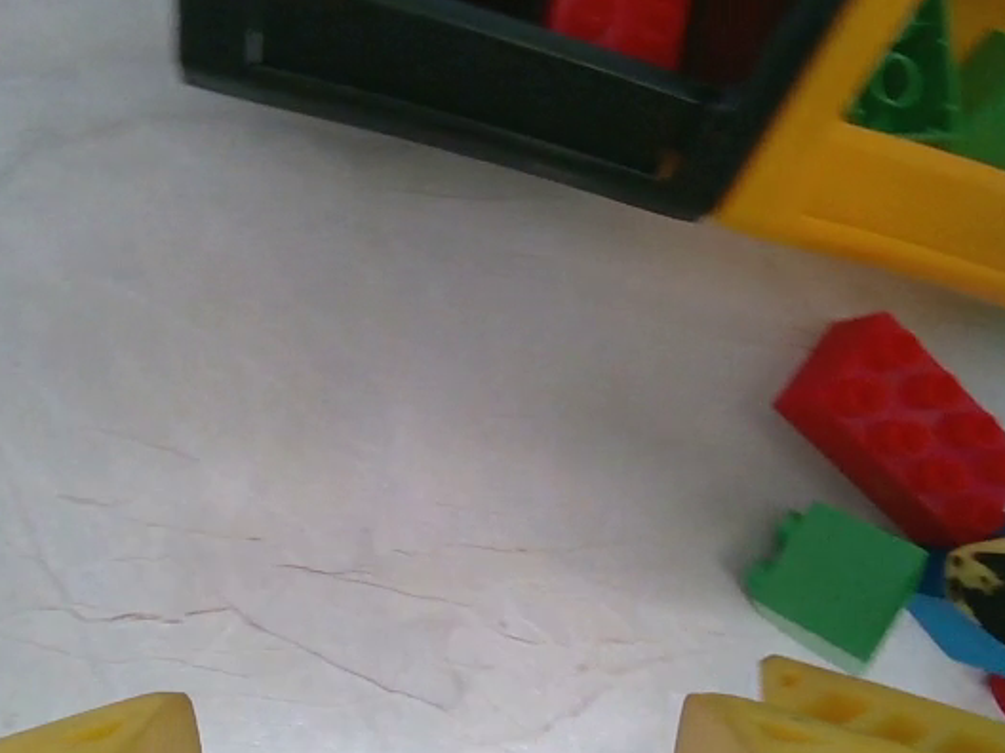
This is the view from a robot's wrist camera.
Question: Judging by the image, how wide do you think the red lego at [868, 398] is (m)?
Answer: My estimate is 0.036 m.

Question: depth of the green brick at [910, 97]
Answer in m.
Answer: Approximately 0.184 m.

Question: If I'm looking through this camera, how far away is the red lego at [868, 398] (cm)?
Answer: I'd say 19.1 cm.

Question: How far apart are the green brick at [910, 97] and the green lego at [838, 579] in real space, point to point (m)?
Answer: roughly 0.121 m

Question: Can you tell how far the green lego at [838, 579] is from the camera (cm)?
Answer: About 18.1 cm from the camera.

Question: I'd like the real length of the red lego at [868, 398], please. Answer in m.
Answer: I'd put the red lego at [868, 398] at 0.068 m.

